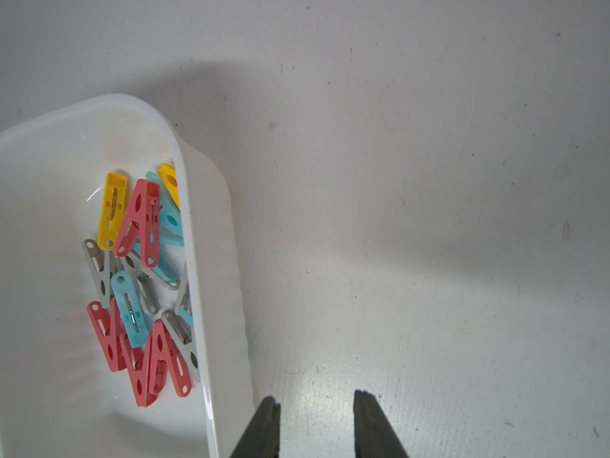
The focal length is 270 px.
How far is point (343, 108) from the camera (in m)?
0.17
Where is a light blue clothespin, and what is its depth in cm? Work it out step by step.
Pixel: (126, 294)
Edge pixels: (118, 272), (142, 346)
Apparent span = √((142 - 118)² + (346 - 272)²) = 78 px
Physical span ≈ 5.4 cm
Distance = focal length × physical span / apparent span = 270 × 5.4 / 78 = 18.7 cm
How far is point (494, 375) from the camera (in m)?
0.16
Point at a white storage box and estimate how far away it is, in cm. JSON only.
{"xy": [74, 430], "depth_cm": 20.1}
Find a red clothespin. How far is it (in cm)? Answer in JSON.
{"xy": [139, 223], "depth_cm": 19.1}
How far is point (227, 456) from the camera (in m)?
0.14
